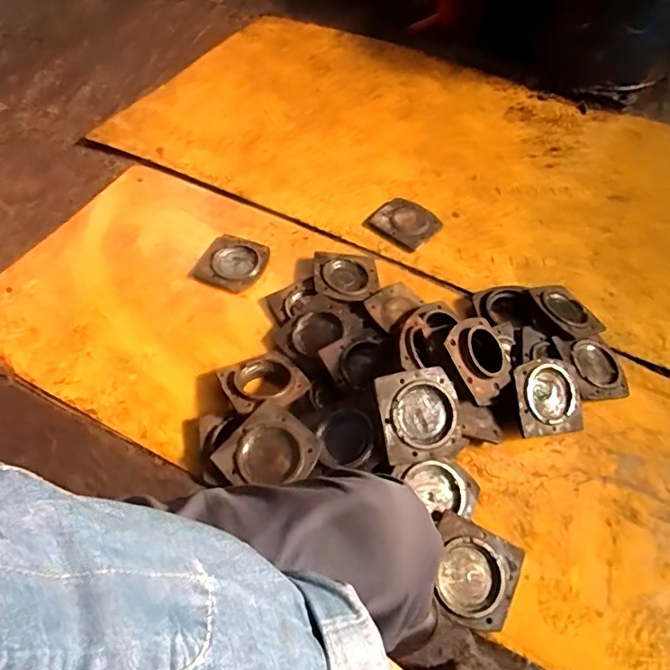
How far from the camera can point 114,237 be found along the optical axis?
4.196 feet

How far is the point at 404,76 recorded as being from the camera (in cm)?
187.5

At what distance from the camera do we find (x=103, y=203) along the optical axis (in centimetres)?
136.8

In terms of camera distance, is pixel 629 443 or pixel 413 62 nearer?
pixel 629 443

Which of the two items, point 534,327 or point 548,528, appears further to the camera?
point 534,327

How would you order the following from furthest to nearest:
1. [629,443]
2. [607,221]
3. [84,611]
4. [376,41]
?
[376,41], [607,221], [629,443], [84,611]

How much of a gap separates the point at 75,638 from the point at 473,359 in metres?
0.84

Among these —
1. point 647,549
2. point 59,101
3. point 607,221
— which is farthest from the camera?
point 59,101

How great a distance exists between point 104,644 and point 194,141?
5.175ft

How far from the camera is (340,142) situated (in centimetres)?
157.1

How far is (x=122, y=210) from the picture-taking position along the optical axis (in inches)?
53.03

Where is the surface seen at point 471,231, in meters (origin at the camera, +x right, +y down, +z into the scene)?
(0.360, -0.272, 1.339)

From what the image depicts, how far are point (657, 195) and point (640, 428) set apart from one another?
34.08 inches

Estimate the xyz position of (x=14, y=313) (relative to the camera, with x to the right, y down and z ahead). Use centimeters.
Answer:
(-75.5, -5.0, 119.7)

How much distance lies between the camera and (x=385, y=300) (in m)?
1.15

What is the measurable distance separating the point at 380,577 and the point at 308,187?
1210 millimetres

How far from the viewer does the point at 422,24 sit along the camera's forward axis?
6.856 feet

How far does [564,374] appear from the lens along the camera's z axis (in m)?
1.02

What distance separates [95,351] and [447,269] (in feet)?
2.74

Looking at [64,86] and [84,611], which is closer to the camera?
[84,611]

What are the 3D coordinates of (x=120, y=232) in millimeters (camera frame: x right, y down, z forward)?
(-544, -259, 1286)

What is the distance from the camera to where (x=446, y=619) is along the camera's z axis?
2.585 feet

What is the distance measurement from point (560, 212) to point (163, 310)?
1096 mm
